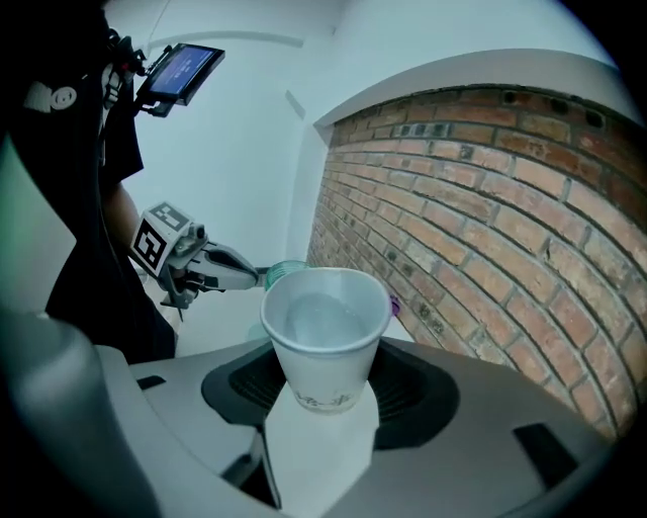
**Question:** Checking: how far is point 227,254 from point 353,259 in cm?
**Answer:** 54.5 cm

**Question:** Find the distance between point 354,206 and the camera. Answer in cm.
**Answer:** 68.3 cm

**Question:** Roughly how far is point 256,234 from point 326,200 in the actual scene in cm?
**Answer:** 73.3 cm

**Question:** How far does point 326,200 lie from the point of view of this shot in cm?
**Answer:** 99.8 cm

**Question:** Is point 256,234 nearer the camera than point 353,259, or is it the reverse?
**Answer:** Point 353,259

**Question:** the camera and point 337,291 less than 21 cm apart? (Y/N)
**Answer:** Y

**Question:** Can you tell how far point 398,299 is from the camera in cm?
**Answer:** 44.6 cm

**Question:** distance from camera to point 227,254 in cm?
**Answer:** 22.9 cm

